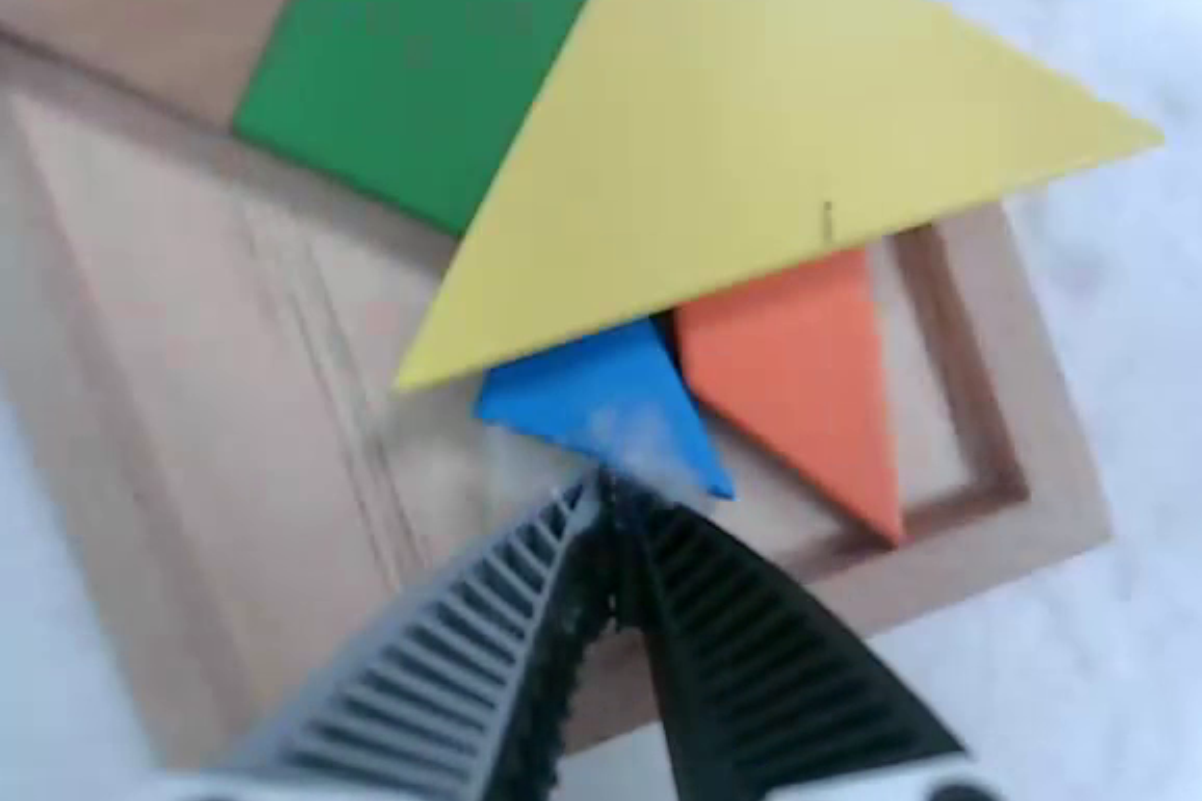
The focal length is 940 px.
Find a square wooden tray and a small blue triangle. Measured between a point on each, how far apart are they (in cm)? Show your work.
Square wooden tray: at (186, 458), depth ≈ 10.9 cm
Small blue triangle: at (606, 408), depth ≈ 10.9 cm
Difference in the image plane ≈ 4.9 cm
Depth difference = 10.9 - 10.9 = 0.0 cm
Total distance = √(difference in the image plane² + depth difference²) = √(4.9² + 0.0²) = 4.9 cm
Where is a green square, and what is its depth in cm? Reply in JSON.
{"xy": [416, 42], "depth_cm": 10.4}
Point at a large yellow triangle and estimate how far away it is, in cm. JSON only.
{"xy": [772, 150], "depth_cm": 10.0}
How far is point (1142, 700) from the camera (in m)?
0.123
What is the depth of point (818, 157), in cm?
10.0
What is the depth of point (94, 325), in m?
0.107
